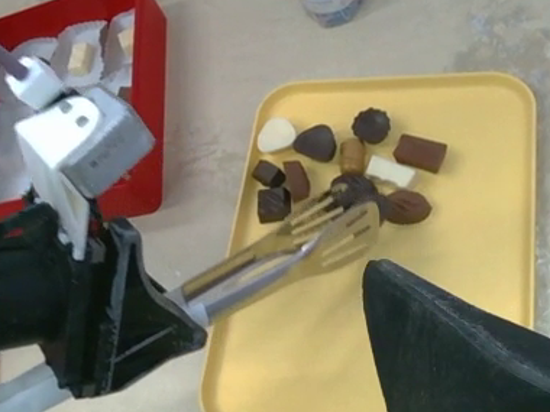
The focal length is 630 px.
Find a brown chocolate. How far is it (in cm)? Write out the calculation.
Pixel: (417, 153)
Opposite edges: (396, 147), (443, 159)
Apparent size = sqrt((443 - 396)^2 + (159 - 147)^2) = 49 px
True size: about 3.5 cm
Distance from the camera = focal length * true size / apparent size = 630 * 3.5 / 49 = 45.0 cm
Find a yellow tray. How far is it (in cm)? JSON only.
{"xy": [293, 399], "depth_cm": 45.2}
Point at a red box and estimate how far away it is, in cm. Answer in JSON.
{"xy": [132, 198], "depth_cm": 55.2}
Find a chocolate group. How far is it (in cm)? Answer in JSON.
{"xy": [369, 126], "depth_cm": 49.9}
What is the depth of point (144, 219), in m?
0.58
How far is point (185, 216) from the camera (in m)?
0.56
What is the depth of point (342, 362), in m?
0.45
